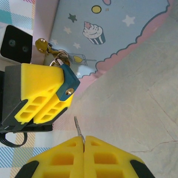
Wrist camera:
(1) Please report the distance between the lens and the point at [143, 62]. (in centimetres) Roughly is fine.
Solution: about 17 cm
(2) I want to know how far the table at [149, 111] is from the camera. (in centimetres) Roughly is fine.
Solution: about 15 cm
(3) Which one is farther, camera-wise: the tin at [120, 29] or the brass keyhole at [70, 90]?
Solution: the brass keyhole
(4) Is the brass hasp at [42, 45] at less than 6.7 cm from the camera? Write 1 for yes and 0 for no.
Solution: 0
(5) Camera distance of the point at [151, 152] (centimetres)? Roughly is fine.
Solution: about 14 cm
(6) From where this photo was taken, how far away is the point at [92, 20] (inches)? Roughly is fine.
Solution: about 4 in
